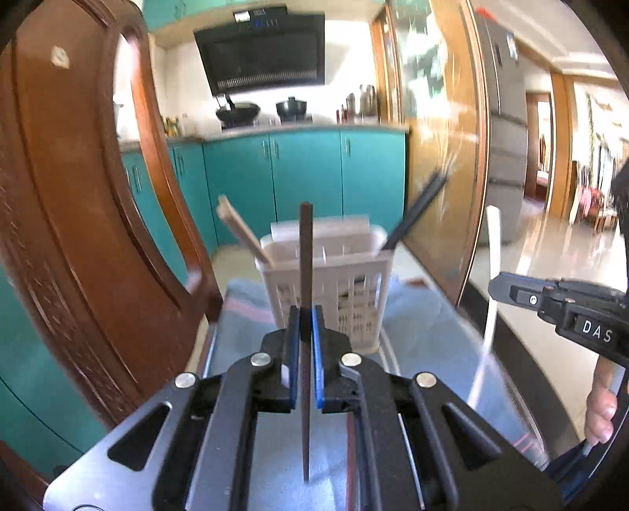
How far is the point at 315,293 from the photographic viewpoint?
0.864 feet

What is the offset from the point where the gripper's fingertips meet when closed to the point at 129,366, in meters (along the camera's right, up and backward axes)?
(-0.166, -0.072, -0.038)

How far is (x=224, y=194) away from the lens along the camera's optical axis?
148.2cm

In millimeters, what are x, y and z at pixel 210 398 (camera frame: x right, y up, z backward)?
(-32, -49, -68)

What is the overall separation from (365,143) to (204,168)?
1014 mm

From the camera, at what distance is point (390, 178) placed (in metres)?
1.457

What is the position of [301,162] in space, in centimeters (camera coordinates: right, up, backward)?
(-2.0, 55.8, -141.3)

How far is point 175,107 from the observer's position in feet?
5.268

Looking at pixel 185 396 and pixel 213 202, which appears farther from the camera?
pixel 213 202

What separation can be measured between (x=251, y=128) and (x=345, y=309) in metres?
1.361

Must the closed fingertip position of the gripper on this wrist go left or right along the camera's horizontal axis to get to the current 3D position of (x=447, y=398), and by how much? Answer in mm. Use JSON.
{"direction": "right", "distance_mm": 46}

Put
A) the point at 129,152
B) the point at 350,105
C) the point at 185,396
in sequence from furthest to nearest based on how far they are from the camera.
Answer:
1. the point at 350,105
2. the point at 129,152
3. the point at 185,396

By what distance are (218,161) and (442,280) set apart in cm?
148.0

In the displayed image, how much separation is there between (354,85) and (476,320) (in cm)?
188.0

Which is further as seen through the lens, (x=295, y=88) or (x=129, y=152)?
(x=295, y=88)

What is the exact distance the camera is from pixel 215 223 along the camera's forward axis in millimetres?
1551

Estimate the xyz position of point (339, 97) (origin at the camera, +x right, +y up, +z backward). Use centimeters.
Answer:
(28.3, 127.1, -165.5)

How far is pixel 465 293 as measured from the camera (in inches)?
42.10

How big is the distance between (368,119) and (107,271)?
6.359ft

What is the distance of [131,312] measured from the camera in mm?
201

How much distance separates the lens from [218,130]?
1.726 metres

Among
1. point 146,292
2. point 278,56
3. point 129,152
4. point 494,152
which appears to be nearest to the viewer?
point 146,292

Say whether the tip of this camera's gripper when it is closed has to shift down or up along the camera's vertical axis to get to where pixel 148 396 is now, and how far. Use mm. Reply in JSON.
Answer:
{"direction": "down", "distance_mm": 106}

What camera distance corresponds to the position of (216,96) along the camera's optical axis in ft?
5.178

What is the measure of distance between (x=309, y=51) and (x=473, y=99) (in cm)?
126.9

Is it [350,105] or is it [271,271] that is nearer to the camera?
[271,271]

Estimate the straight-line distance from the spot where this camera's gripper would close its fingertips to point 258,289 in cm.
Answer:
32.9
